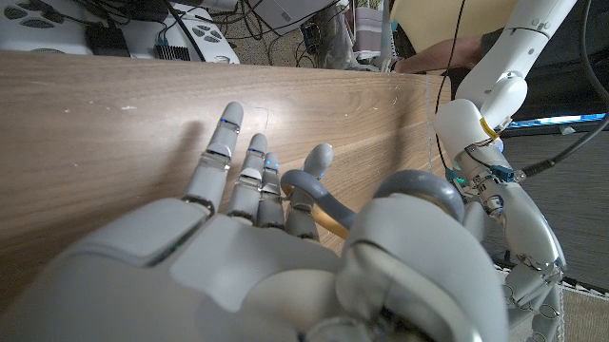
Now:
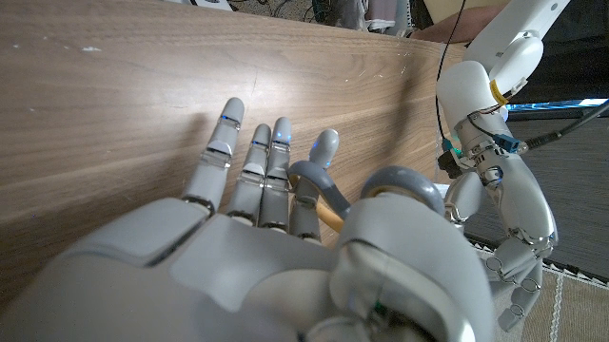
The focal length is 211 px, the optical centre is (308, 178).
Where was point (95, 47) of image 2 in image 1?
[132, 105]
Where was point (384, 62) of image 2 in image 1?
[378, 96]
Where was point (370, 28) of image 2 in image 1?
[358, 59]
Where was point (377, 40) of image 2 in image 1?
[370, 77]
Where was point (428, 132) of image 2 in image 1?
[421, 155]
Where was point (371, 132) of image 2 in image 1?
[370, 159]
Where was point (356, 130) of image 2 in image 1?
[356, 159]
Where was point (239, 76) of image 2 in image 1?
[252, 119]
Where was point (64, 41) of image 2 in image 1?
[106, 103]
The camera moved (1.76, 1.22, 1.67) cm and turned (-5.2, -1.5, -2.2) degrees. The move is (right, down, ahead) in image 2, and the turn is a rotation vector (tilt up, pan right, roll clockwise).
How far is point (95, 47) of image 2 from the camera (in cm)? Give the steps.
Same point in image 1: (132, 105)
Lens distortion: small, but non-square pixels can throw off triangulation
Depth by eye ≈ 15.3 cm
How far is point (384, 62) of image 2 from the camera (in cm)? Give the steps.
Same point in image 1: (378, 96)
Lens distortion: small, but non-square pixels can throw off triangulation
Depth by eye ≈ 38.6 cm
